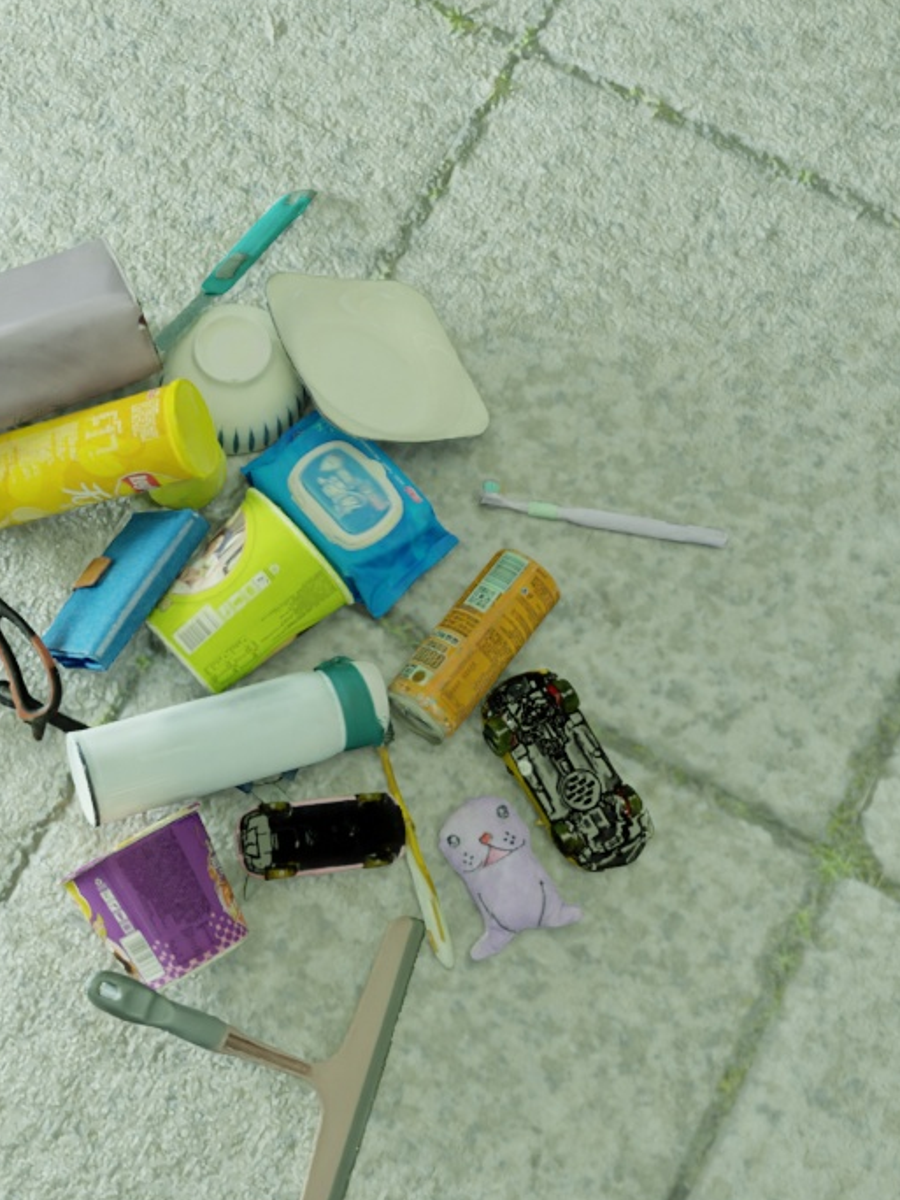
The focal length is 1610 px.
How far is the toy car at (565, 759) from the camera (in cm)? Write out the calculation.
Opposite edges: (508, 678), (622, 866)
Real size parallel to the image plane ~ 15.6 cm
Size in the image = sqrt((622 - 508)**2 + (866 - 678)**2) = 220 px
Distance from the camera = focal length * real size / size in the image = 1610 * 15.6 / 220 = 114.2 cm
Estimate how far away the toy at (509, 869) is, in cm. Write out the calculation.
Opposite edges: (471, 799), (524, 931)
Real size parallel to the image plane ~ 10.0 cm
Size in the image = sqrt((524 - 471)**2 + (931 - 799)**2) = 142 px
Distance from the camera = focal length * real size / size in the image = 1610 * 10.0 / 142 = 113.4 cm
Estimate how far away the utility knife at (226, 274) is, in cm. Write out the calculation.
Opposite edges: (305, 189), (156, 348)
Real size parallel to the image plane ~ 16.9 cm
Size in the image = sqrt((305 - 156)**2 + (348 - 189)**2) = 218 px
Distance from the camera = focal length * real size / size in the image = 1610 * 16.9 / 218 = 124.8 cm
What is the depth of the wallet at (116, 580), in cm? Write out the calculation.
Opposite edges: (179, 508), (63, 667)
Real size parallel to the image plane ~ 14.1 cm
Size in the image = sqrt((179 - 63)**2 + (667 - 508)**2) = 197 px
Distance from the camera = focal length * real size / size in the image = 1610 * 14.1 / 197 = 115.2 cm
